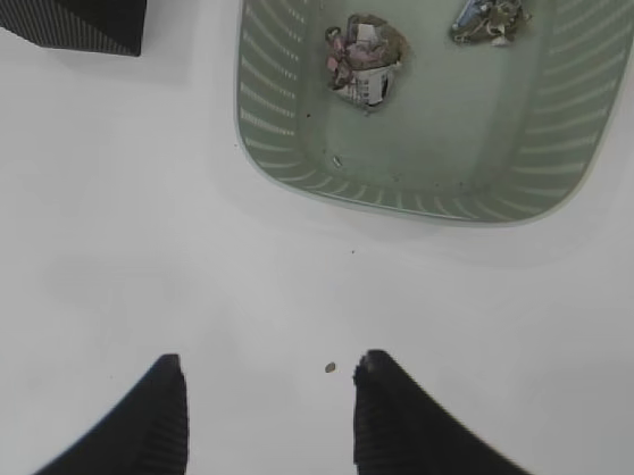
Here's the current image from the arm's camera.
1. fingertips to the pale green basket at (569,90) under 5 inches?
nope
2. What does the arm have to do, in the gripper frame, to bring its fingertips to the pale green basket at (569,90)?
right by 5.6 inches, up by 1.3 inches, forward by 6.4 inches
